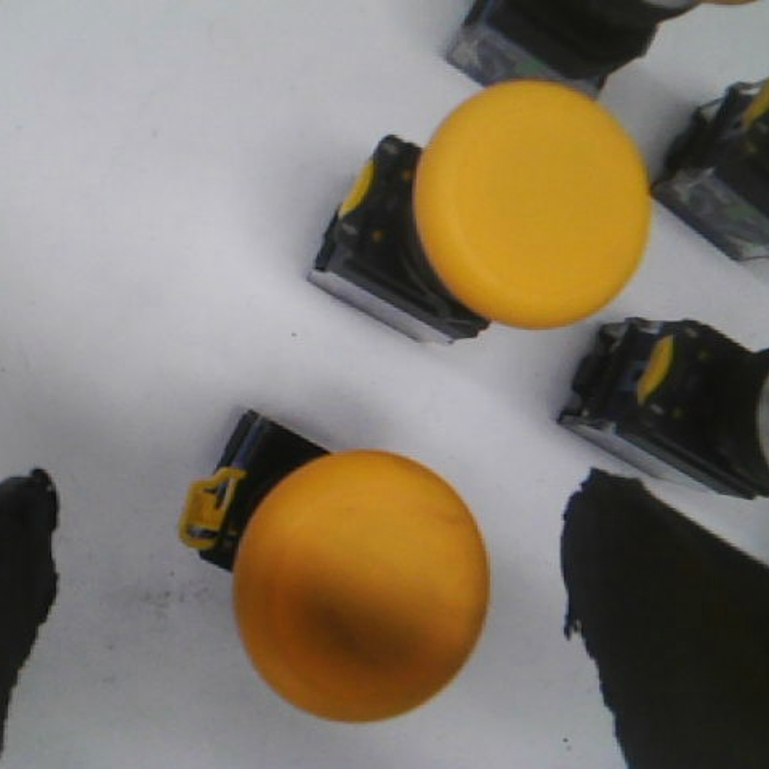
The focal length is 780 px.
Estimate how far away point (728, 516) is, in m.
0.214
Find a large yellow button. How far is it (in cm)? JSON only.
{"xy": [532, 204], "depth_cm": 11.9}
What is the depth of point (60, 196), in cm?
17.5
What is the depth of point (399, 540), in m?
0.114
